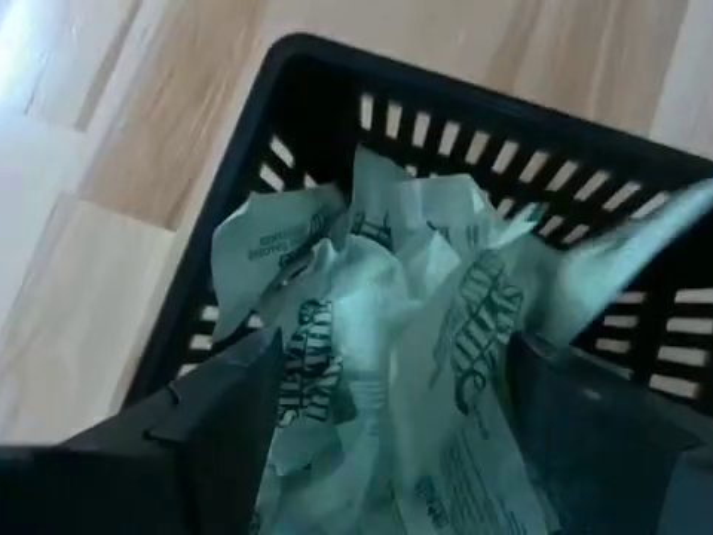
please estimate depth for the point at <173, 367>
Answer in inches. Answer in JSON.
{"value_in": 4.0}
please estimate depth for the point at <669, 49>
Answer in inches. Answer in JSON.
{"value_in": 6.2}
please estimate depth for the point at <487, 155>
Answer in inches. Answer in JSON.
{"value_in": 4.5}
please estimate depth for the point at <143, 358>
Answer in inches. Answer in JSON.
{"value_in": 3.9}
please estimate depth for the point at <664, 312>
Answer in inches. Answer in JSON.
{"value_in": 4.4}
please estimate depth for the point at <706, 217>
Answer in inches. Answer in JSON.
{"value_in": 4.2}
